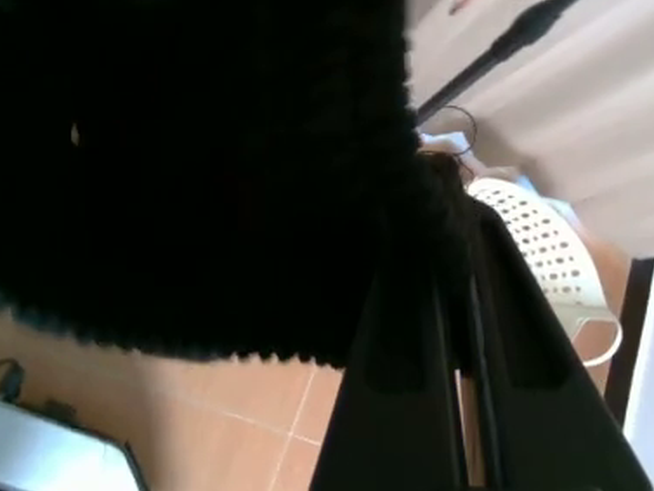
viewer distance to point (599, 344)	110.2 centimetres.
viewer distance to point (588, 33)	92.5 centimetres.
viewer distance to point (186, 462)	119.0 centimetres.
viewer distance to point (477, 110)	127.7 centimetres.
viewer distance to point (497, 16)	103.1 centimetres.
viewer distance to point (625, 37)	90.5 centimetres.
point (599, 344) / point (186, 462) distance	88.2 centimetres.
depth at point (155, 469)	117.0 centimetres.
